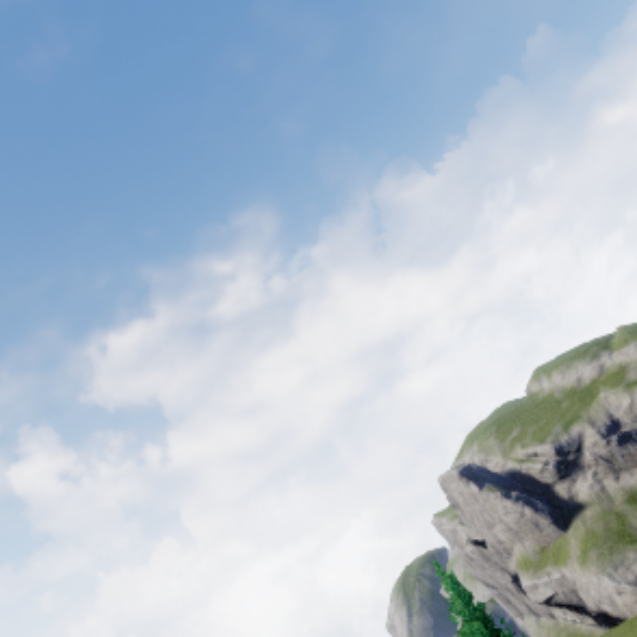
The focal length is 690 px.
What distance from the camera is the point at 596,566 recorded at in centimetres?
7618

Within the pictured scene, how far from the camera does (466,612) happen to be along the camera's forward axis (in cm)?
3327

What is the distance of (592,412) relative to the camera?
8337cm

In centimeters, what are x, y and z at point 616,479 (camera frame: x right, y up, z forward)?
(2913, -1557, 8080)

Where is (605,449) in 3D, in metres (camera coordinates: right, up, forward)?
(28.57, -12.72, 81.60)

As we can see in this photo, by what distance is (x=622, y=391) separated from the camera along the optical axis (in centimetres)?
8159

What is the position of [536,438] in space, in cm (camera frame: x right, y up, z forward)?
(2357, -1282, 8783)

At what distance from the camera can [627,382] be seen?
81981 mm

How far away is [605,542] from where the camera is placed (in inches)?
3033

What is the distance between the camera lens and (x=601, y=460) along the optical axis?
81803 mm

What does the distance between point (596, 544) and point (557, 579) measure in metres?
6.63

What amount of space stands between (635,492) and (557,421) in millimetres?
10835

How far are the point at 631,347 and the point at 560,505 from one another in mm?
19062

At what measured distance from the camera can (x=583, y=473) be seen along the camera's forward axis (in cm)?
8290

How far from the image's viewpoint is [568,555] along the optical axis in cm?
8022
